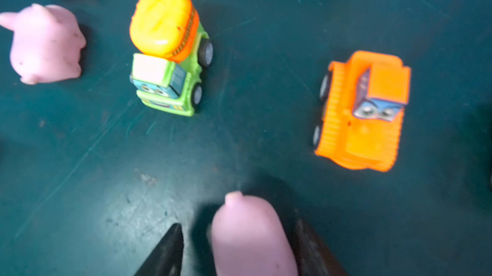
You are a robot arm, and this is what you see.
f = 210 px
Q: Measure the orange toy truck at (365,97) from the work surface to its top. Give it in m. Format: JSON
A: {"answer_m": 0.033}
